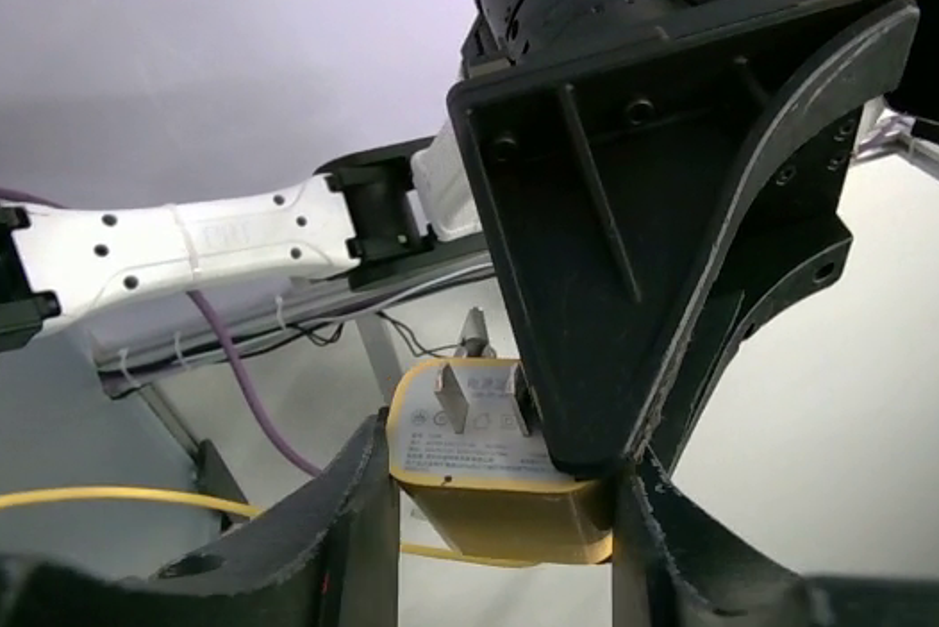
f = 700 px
Physically, the yellow plug is about 5.0 cm in length.
The distance between the lens and the yellow plug is 12.2 cm.
